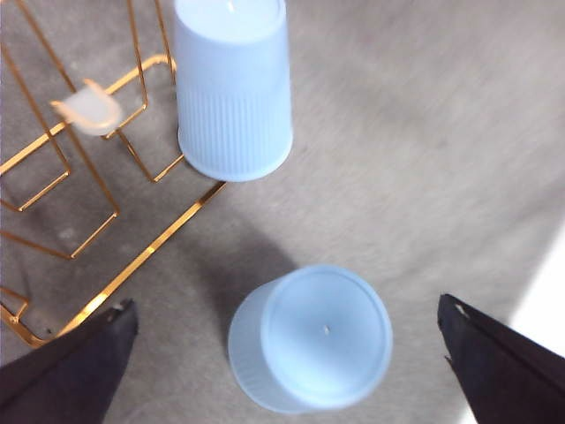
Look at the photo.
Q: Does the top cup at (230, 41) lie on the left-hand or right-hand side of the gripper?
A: left
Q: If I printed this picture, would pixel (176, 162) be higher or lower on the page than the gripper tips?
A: higher
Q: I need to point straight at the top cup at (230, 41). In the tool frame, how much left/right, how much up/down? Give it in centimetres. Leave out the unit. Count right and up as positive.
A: [-3.0, 8.1]
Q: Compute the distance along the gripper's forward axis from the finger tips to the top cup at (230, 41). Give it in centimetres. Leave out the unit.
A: 11.6
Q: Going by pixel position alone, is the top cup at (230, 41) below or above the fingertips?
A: above
